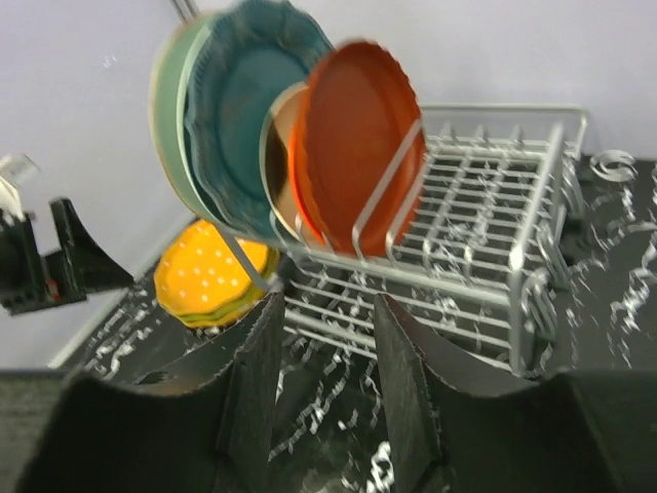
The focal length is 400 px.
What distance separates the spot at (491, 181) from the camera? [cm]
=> 61.7 centimetres
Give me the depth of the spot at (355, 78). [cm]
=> 32.5 centimetres
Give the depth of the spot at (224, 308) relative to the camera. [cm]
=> 56.1 centimetres
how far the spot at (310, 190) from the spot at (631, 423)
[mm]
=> 270 millimetres
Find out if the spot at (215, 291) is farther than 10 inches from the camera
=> yes
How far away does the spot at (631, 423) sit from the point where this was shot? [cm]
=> 3.1 centimetres
